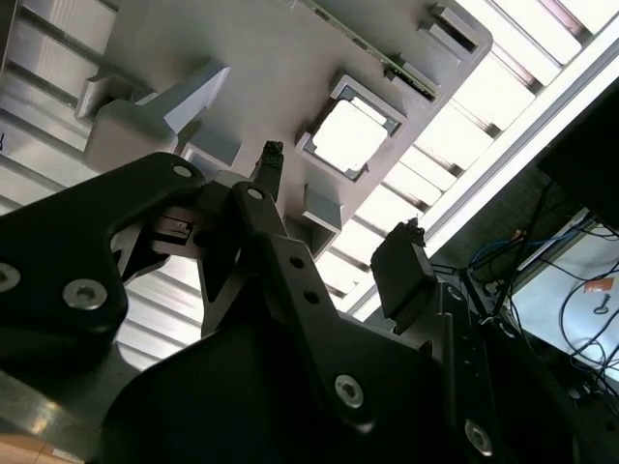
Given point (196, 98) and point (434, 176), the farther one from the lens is point (434, 176).
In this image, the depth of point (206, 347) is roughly 68 millimetres.
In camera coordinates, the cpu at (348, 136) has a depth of 274 millimetres.
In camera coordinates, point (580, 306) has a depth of 1346 millimetres.
